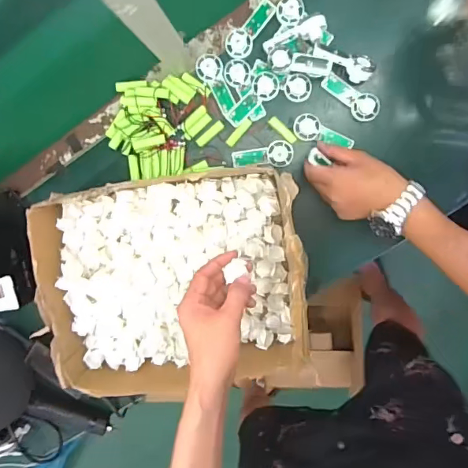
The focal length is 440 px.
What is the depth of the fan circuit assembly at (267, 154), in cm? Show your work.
Endpoints: (231, 154), (293, 154)
Physical size ≈ 9.5 cm
Size in the image = 293 − 231 = 62 px
Depth = focal length × physical size / size in the image = 440 × 9.5 / 62 = 67.4 cm
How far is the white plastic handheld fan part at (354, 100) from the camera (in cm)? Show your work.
Endpoints: (330, 73), (375, 117)
Physical size ≈ 9.4 cm
Size in the image = √((375 − 330)² + (117 − 73)²) = 63 px
Depth = focal length × physical size / size in the image = 440 × 9.4 / 63 = 65.7 cm
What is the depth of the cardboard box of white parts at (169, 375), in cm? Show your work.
Endpoints: (34, 279), (307, 279)
Physical size ≈ 40.6 cm
Size in the image = 307 − 34 = 273 px
Depth = focal length × physical size / size in the image = 440 × 40.6 / 273 = 65.4 cm
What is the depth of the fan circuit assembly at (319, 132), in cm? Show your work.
Endpoints: (293, 131), (353, 140)
Physical size ≈ 9.3 cm
Size in the image = √((353 − 293)² + (140 − 131)²) = 61 px
Depth = focal length × physical size / size in the image = 440 × 9.3 / 61 = 67.1 cm
